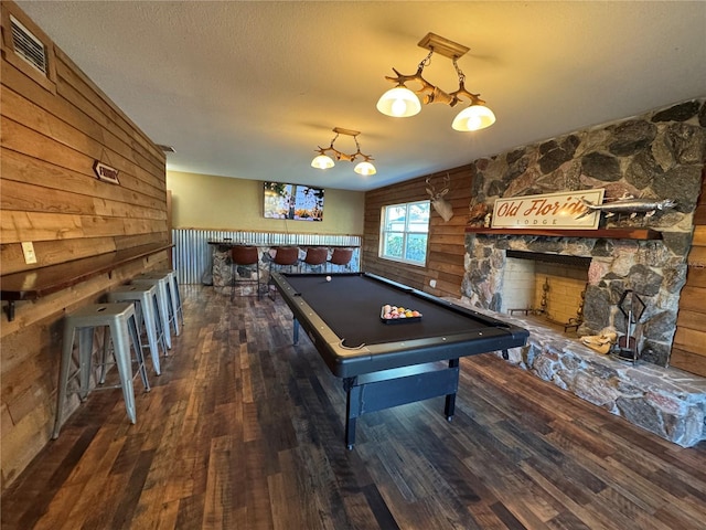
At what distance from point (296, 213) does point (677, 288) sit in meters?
6.41

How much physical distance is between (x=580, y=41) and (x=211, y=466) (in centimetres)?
303

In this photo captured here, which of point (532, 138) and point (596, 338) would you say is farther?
point (532, 138)

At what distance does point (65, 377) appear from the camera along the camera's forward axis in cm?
172

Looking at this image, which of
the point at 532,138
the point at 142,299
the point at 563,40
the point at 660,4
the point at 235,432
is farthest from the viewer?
the point at 532,138

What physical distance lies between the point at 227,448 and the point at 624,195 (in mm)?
3653

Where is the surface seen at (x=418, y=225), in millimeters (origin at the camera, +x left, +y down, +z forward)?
(-1304, -778, 5754)

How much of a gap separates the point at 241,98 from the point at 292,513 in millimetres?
2824

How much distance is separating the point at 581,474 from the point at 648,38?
2374mm

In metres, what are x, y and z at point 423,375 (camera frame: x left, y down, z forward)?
(-0.47, 0.74, 1.94)

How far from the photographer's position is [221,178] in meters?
6.52

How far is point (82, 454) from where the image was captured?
63.9 inches

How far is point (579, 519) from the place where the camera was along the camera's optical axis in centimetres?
139

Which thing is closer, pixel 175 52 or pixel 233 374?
pixel 175 52

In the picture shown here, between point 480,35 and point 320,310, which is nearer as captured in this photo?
point 480,35

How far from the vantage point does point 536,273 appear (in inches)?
150

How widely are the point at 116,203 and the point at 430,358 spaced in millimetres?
3009

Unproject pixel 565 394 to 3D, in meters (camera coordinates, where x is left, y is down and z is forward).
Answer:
(-1.83, 1.11, 2.49)

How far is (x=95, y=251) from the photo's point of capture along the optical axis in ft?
7.41

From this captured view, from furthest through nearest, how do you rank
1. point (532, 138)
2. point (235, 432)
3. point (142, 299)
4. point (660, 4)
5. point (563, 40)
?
1. point (532, 138)
2. point (142, 299)
3. point (235, 432)
4. point (563, 40)
5. point (660, 4)

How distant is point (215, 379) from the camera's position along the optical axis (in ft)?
8.13

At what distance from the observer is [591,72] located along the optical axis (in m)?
1.82

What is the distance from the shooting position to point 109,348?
2480 mm
